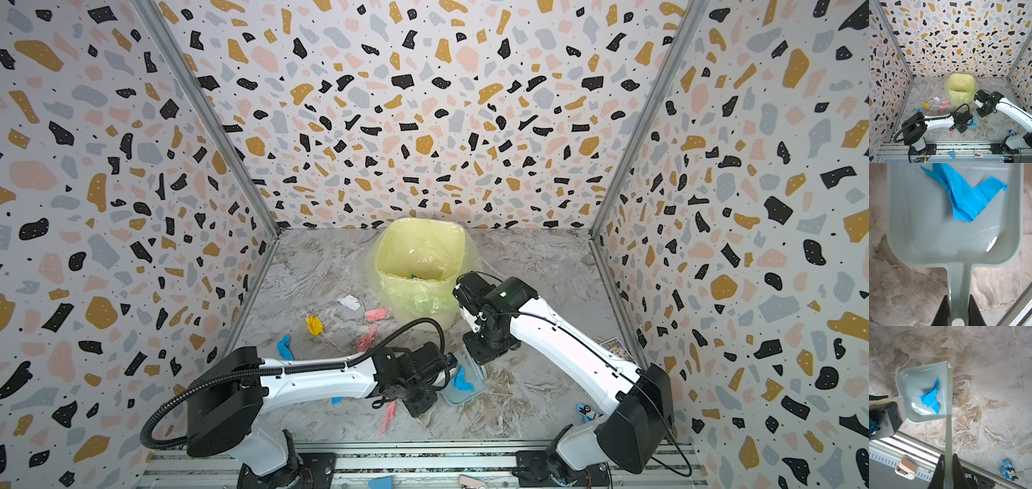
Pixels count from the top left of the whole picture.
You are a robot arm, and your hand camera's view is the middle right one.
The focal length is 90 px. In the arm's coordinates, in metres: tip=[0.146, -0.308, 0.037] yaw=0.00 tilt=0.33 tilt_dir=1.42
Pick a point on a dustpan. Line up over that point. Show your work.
Dustpan: at (927, 236)
Where the gripper would land: (956, 302)
Error right in the image ≈ -0.031 m
Error up in the image ≈ 0.062 m
Image right, in the arm's axes = (cos(yaw), sin(yaw)) = (cos(0.00), sin(0.00)) = (1.000, 0.000)
Image up, in the arm's axes = (-sin(yaw), cos(yaw)) = (0.000, 1.000)
Move = error right × image right + error up × image up = -0.031 × (1.000, 0.000) + 0.062 × (0.000, 1.000) = (-0.031, 0.062) m
Target = tip + move = (0.146, -0.308) + (-0.031, 0.062) = (0.115, -0.246) m
Distance to move = √((-0.031)² + 0.062²) = 0.069 m
Lined up before moving (within 0.02 m)? 0.069 ≥ 0.02, so no
